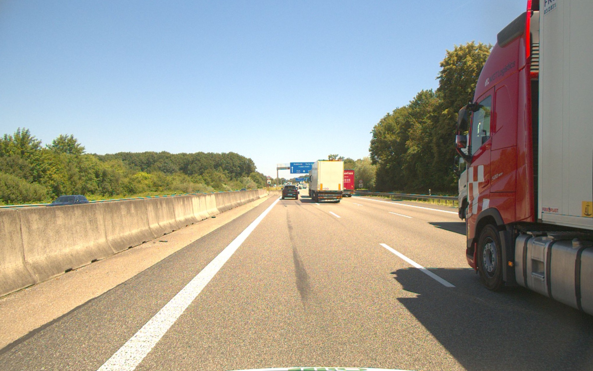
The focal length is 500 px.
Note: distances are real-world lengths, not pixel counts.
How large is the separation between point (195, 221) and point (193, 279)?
44.2 ft

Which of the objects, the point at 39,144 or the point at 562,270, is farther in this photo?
the point at 39,144

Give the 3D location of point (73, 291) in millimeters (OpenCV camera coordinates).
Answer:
(-3376, 1530, 7368)

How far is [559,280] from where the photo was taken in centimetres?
568

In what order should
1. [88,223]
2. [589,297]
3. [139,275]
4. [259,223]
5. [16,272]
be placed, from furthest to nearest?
[259,223]
[88,223]
[139,275]
[16,272]
[589,297]

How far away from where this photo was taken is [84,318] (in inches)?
227

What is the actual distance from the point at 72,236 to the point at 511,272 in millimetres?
7796

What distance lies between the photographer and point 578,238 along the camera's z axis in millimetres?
5434

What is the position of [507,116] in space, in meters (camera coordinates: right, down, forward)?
(3.00, -0.92, 7.26)

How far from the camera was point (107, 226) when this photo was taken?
1145 cm

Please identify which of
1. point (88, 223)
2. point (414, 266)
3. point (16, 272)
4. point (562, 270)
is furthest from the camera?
point (88, 223)

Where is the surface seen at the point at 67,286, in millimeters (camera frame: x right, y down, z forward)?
(-3619, 1530, 7718)

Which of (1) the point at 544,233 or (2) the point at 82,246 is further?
(2) the point at 82,246

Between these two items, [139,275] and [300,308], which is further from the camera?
[139,275]

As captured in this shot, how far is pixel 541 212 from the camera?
20.1ft

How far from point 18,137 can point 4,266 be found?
79.7 meters

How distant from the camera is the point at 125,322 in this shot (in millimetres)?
5572

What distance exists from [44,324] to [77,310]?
0.54 m

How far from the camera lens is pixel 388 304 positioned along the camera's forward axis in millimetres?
6542

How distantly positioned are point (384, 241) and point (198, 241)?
5232mm

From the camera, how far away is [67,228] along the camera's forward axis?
9.46 metres

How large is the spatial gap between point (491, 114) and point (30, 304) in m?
6.84

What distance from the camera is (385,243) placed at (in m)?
13.7
